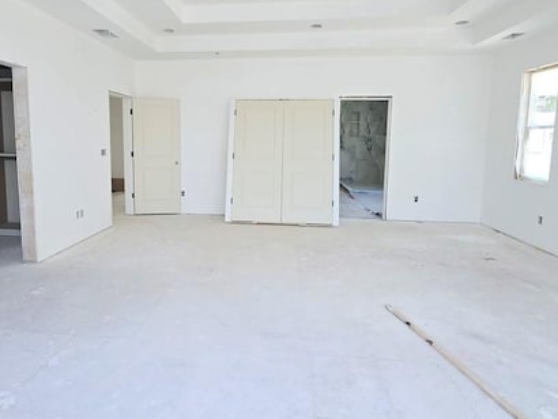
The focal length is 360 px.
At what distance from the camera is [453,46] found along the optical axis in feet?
16.7

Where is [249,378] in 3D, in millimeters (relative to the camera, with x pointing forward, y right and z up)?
(2167, -182, -942)

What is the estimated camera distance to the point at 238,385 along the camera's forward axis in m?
2.11

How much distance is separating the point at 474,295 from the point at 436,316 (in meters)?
0.64

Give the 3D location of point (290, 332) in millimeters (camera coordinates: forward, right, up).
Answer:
(2689, 60, -846)

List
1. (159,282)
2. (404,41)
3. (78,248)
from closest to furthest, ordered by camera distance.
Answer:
(159,282) → (78,248) → (404,41)

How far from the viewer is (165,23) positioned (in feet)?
14.2

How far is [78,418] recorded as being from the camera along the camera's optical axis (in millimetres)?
1777

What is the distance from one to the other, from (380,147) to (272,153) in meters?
5.81

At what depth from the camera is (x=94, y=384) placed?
79.2 inches

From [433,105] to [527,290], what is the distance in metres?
3.19

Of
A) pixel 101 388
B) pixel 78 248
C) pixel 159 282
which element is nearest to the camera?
pixel 101 388

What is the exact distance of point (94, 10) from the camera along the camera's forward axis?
10.7 feet

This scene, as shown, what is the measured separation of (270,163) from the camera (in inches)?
227

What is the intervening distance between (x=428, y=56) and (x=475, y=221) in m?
2.67

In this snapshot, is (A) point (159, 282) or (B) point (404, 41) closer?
(A) point (159, 282)

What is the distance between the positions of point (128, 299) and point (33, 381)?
1.03 meters

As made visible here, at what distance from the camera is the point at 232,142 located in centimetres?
572

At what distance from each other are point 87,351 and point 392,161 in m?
5.04

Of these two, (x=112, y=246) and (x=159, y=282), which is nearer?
(x=159, y=282)

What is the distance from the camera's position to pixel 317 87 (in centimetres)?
576

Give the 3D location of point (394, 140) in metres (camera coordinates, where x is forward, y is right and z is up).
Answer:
(5.91, 1.78, 1.12)
